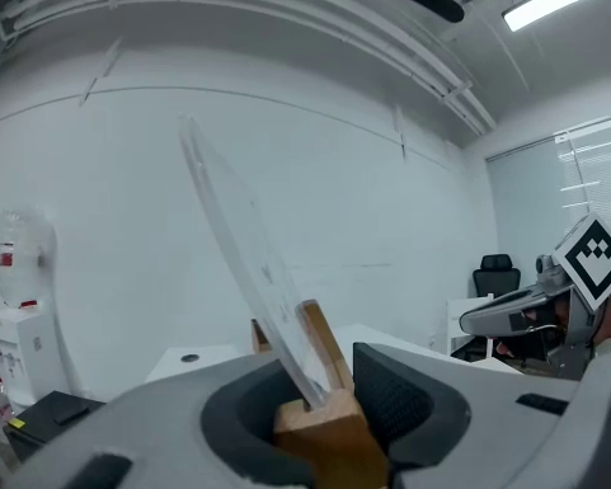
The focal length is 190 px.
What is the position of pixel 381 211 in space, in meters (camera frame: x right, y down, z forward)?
(0.535, -0.239, 1.277)

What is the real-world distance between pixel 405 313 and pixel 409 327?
0.134 m

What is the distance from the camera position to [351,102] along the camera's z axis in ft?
4.294

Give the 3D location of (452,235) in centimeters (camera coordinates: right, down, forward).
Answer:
(146.7, -10.0, 158.9)

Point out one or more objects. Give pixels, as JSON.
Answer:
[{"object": "clear pane", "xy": [241, 245]}]

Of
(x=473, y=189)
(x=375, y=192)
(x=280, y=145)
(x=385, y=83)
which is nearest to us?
(x=280, y=145)

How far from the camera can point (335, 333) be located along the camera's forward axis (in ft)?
2.649

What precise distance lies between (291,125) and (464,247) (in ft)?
6.710

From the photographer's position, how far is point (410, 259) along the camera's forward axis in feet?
4.394

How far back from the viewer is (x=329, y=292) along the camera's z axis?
3.562 ft

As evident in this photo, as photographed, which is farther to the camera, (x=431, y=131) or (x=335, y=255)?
(x=431, y=131)

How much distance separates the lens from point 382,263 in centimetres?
124.0

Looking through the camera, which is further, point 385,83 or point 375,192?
point 385,83

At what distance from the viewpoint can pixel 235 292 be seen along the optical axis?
91.5cm

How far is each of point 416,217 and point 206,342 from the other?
165.9 centimetres

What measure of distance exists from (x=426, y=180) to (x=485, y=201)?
0.957 metres

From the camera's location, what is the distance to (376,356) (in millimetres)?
86

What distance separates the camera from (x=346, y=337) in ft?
2.471
